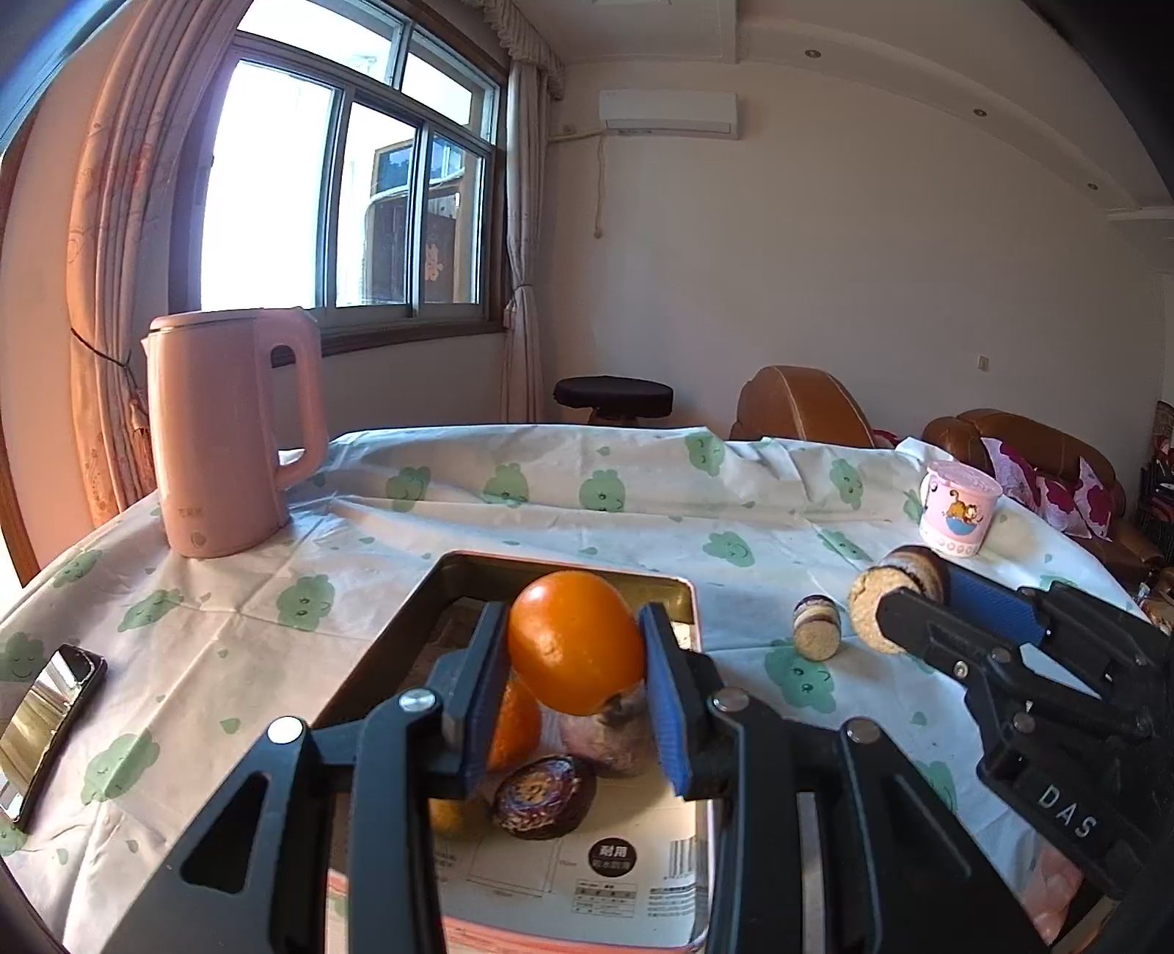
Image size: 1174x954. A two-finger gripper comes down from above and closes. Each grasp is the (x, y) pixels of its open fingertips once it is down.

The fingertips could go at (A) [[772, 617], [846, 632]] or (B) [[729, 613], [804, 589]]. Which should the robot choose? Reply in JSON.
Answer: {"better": "A", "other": "misses"}

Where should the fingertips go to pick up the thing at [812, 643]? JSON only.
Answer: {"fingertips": [[773, 619], [852, 651]]}

